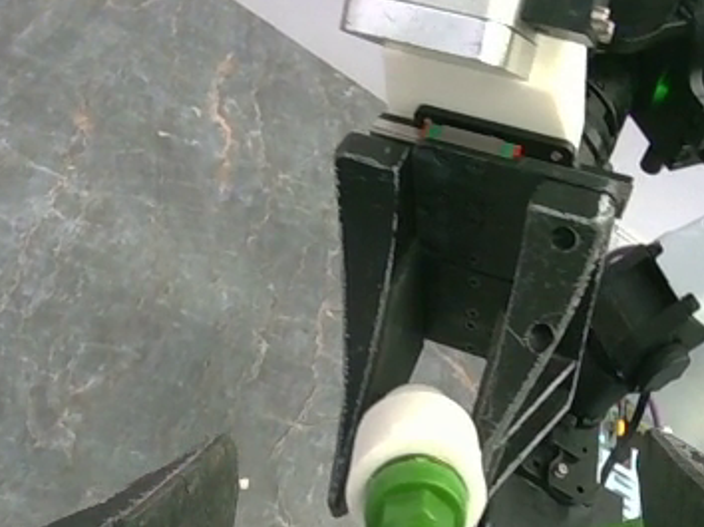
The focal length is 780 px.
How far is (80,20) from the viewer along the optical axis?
657mm

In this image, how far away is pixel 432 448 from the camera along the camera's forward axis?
0.206 m

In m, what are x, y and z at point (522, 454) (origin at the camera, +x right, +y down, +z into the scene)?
(0.060, 0.067, 0.266)

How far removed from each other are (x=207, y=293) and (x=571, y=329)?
32.4 centimetres

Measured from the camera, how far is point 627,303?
1.705 feet

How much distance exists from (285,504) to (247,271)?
0.176 meters

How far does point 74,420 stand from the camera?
1.396ft

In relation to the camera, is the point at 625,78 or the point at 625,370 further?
the point at 625,370

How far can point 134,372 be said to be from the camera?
1.515 feet

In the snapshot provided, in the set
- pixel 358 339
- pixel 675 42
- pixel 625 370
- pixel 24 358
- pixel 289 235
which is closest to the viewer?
pixel 358 339

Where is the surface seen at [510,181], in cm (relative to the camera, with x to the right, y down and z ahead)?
(4.5, -2.3, 22.2)

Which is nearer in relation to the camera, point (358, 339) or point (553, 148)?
point (553, 148)

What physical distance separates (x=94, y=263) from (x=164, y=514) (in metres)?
0.415

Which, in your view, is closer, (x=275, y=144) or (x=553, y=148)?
(x=553, y=148)

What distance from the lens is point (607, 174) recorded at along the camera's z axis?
0.222 metres

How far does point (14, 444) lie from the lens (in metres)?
0.403

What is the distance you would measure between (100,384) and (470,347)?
0.244 m

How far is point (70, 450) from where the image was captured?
1.358ft

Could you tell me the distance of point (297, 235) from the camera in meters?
0.605

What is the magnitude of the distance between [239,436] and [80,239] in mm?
161

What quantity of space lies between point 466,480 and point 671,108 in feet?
0.590

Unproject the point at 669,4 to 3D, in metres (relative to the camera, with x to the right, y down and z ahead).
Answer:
(0.104, -0.085, 0.254)

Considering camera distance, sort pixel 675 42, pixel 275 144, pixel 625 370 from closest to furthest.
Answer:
pixel 675 42 → pixel 625 370 → pixel 275 144
